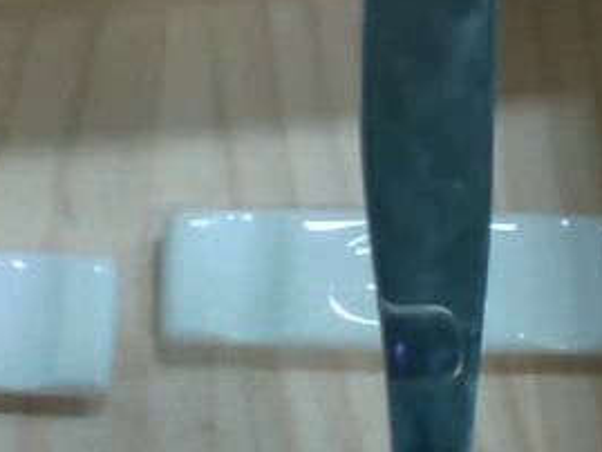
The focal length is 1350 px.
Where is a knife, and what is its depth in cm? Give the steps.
Position in the image: (428, 39)
Edge pixels: (366, 182), (491, 185)
Size in pixels = sqrt((491 - 366)**2 + (185 - 182)**2) = 125 px
True size ~ 1.5 cm
Distance = focal length * true size / size in pixels = 1350 * 1.5 / 125 = 16.2 cm
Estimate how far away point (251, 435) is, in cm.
32.3
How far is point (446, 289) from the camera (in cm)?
17.0
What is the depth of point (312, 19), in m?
0.353
